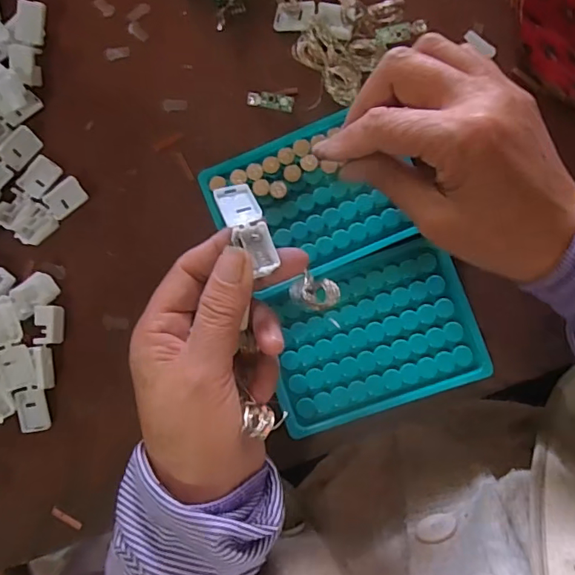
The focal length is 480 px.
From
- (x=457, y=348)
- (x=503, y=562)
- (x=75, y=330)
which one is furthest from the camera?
(x=75, y=330)

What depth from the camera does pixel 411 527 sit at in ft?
0.98

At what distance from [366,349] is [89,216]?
8.29 inches

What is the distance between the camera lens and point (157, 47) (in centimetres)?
34.9

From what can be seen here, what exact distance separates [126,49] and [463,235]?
27.8cm

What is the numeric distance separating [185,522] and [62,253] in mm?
217

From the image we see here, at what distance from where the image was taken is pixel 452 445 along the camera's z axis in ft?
1.22

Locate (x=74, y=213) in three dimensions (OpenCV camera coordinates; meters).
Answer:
(-0.148, -0.051, 0.330)

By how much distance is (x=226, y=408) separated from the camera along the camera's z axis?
0.22m

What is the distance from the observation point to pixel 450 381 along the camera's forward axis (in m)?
0.30

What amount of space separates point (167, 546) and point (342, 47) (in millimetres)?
317

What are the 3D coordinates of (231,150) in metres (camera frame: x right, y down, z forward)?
(-0.038, -0.094, 0.326)

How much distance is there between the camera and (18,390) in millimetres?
317

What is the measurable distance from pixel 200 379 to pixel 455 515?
19.1 centimetres

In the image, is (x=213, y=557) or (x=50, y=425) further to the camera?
(x=50, y=425)

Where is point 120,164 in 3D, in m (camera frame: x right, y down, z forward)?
(-0.117, -0.086, 0.333)

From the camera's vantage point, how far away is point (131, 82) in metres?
0.34

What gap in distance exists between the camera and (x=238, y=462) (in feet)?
0.76

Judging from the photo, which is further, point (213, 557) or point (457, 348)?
point (457, 348)

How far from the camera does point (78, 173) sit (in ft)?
1.09

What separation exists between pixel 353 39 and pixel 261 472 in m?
0.28

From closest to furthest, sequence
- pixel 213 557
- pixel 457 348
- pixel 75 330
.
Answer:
pixel 213 557, pixel 457 348, pixel 75 330
